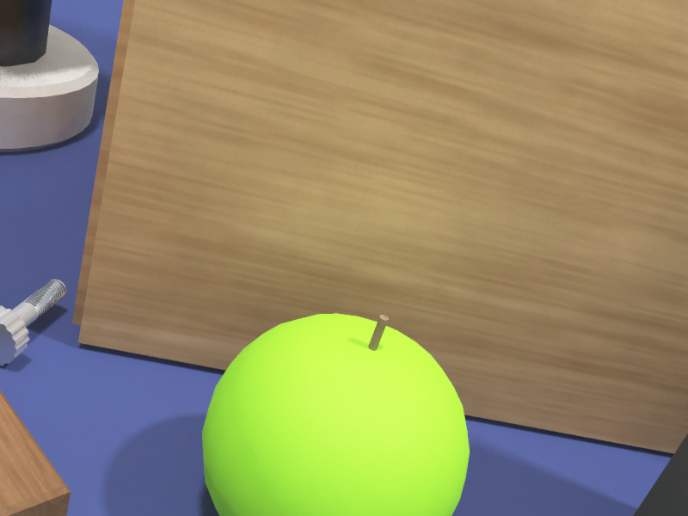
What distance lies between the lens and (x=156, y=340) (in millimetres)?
288

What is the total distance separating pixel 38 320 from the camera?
0.967ft

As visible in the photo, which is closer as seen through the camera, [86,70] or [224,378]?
[224,378]

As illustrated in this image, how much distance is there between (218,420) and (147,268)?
81mm

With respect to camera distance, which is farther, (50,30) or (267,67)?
(50,30)

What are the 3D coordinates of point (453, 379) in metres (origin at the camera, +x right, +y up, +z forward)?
(0.043, -0.047, 0.308)

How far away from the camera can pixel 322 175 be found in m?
0.26

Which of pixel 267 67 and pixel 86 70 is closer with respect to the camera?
pixel 267 67

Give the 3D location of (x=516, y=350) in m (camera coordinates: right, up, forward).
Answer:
(0.066, -0.035, 0.303)

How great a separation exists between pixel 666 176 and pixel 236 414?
16.6cm

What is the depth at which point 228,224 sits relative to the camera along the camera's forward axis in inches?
10.50

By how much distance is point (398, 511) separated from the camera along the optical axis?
0.649 feet

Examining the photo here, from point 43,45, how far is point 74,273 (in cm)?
16.2

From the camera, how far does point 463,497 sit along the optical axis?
0.28 meters

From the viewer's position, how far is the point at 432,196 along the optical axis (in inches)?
10.52

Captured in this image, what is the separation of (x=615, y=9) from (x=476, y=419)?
165 millimetres

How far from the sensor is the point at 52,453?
243 mm
